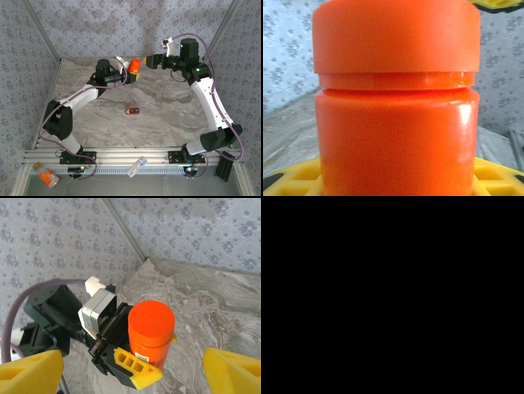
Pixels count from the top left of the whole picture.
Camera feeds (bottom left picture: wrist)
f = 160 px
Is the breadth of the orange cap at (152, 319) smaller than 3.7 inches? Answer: Yes.
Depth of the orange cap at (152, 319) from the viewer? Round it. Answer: Around 6 inches.
